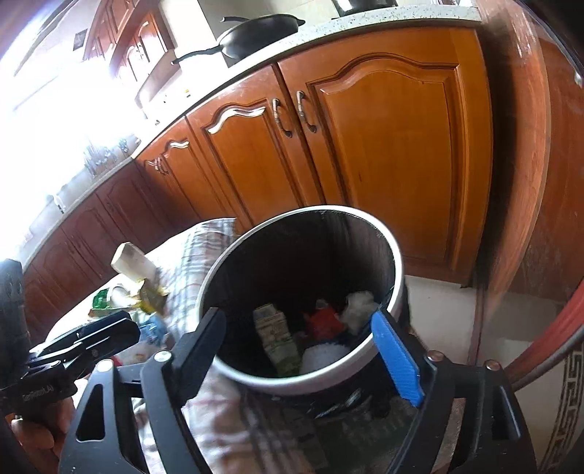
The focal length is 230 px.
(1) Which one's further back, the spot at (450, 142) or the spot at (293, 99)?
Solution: the spot at (293, 99)
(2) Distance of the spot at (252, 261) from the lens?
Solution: about 28.0 cm
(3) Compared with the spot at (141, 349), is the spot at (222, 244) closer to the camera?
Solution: no
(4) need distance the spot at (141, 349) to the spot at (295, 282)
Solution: about 21.9 cm
